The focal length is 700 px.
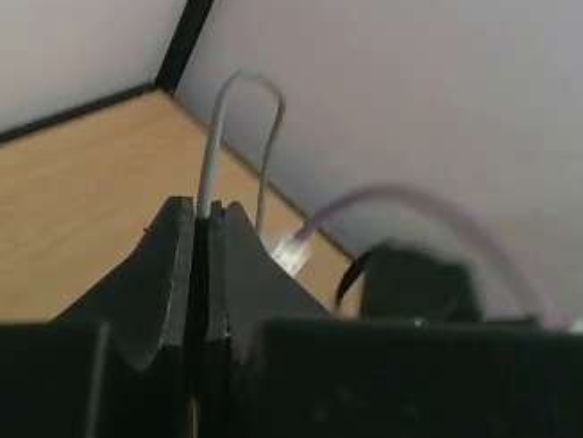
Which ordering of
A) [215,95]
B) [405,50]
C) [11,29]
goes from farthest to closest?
[215,95], [405,50], [11,29]

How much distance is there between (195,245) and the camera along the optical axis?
11.2cm

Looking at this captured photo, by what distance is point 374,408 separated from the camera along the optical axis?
3.3cm

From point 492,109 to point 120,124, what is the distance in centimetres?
50.5

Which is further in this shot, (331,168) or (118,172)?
(331,168)

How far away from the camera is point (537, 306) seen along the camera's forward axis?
962mm

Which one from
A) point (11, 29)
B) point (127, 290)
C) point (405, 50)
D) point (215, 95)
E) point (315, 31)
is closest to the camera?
point (127, 290)

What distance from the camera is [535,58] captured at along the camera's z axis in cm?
83.8

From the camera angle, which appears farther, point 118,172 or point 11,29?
point 118,172

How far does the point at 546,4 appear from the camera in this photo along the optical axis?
0.807 meters

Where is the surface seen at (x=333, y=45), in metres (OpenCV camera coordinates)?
(0.058, -0.243, 0.974)

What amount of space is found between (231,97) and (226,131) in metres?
0.060

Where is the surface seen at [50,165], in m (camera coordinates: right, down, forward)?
(-0.311, -0.068, 0.875)

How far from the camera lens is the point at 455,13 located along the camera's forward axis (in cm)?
86.5

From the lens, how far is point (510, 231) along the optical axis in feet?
3.085

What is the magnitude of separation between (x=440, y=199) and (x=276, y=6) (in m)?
0.357

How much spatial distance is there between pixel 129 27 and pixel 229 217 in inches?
36.46

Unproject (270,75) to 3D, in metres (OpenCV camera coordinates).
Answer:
(-0.031, -0.217, 1.051)

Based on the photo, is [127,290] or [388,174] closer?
[127,290]

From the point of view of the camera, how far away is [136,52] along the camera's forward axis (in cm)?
104.2

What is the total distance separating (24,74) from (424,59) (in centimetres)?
52.0

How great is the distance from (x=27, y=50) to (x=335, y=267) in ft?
1.644

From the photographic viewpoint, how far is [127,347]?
0.070 metres
